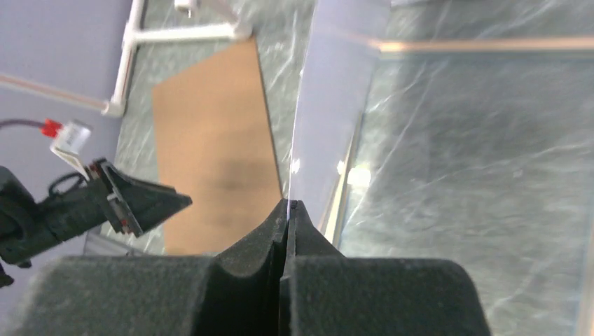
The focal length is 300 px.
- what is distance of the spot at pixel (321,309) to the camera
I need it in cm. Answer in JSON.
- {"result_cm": 3.0}
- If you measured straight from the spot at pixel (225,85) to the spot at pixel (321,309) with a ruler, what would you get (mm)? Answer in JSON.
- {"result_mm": 642}
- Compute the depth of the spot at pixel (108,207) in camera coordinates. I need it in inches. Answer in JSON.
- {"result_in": 15.0}
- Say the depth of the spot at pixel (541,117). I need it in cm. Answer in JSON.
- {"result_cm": 38.5}
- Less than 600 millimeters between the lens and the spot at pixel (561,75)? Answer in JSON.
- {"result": true}
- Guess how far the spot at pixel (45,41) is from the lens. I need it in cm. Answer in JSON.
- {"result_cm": 64.2}
